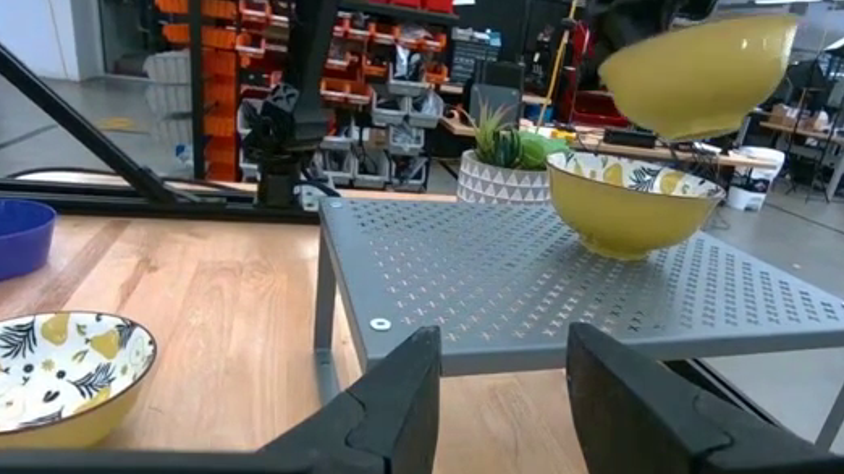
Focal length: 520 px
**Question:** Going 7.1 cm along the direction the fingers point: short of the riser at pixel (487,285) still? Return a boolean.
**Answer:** True

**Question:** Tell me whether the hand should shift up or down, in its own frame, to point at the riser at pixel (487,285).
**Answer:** Down

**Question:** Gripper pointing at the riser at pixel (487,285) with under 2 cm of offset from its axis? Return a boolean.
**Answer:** False

